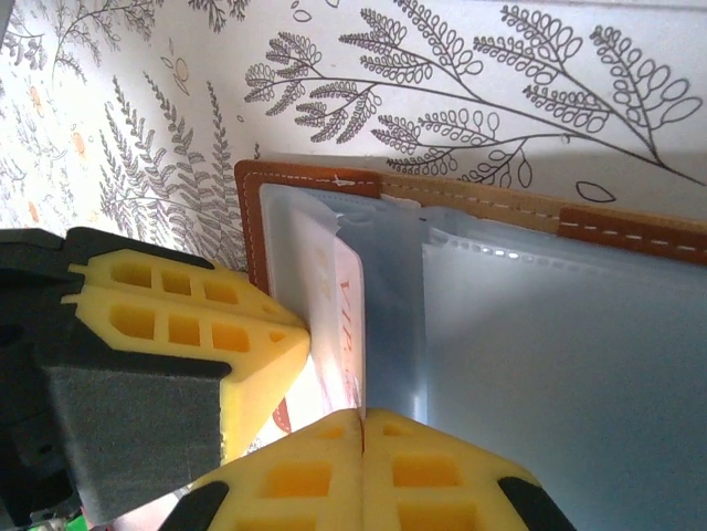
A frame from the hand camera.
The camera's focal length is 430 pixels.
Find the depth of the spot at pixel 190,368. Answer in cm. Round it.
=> 10
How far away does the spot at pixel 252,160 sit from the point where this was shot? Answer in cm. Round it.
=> 13
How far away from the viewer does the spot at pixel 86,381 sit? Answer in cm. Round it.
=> 8
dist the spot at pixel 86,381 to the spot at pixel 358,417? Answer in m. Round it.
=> 0.05
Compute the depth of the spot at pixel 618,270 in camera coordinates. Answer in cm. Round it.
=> 7
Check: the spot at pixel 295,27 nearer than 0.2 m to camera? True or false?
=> True.
